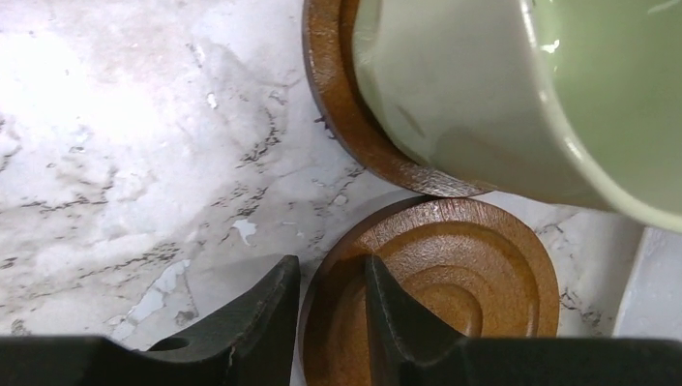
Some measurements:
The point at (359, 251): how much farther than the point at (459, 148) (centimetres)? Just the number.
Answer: 6.3
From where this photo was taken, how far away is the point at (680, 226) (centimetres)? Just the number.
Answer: 6.6
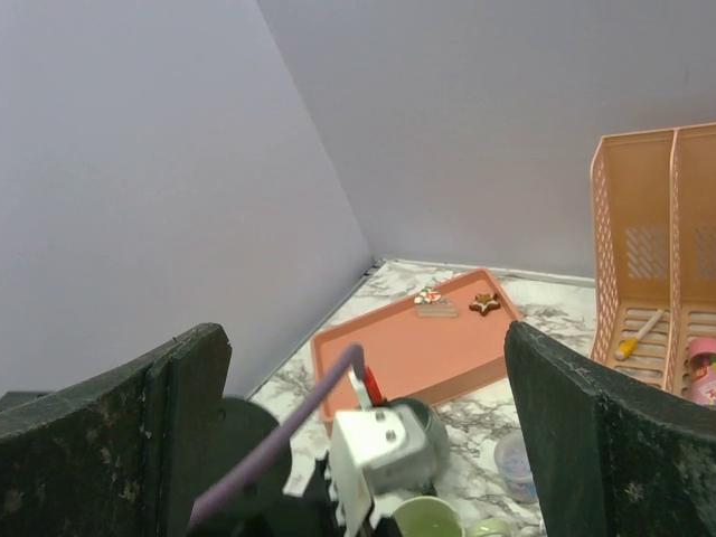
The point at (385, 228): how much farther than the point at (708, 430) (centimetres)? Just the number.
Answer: 98.9
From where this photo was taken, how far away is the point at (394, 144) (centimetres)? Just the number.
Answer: 88.8
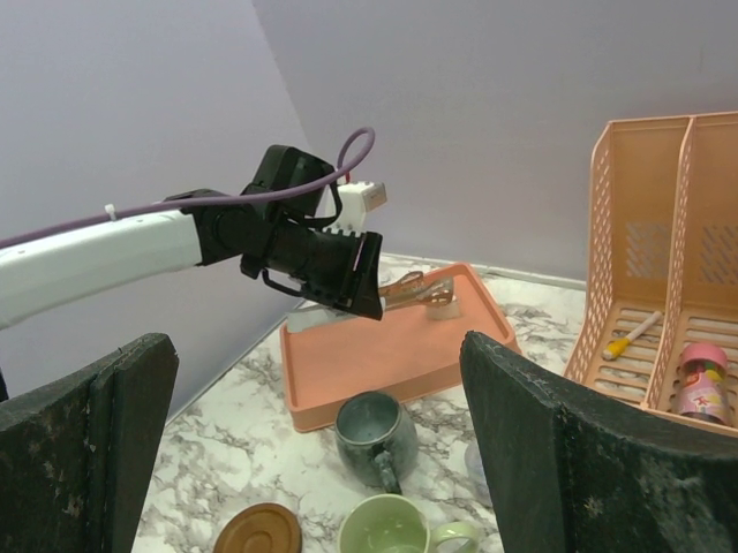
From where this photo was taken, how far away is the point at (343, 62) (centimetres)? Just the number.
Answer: 83.2
